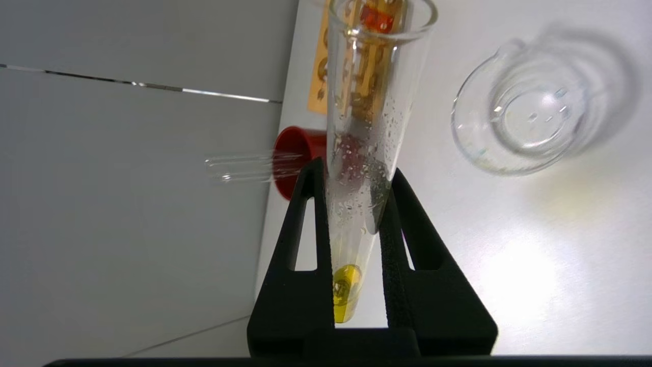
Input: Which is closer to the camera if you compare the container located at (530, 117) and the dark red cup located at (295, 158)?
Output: the container
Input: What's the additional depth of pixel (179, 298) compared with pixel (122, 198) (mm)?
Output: about 103 mm
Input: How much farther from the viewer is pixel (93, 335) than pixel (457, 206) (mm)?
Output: about 168 mm
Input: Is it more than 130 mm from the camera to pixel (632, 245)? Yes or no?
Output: yes
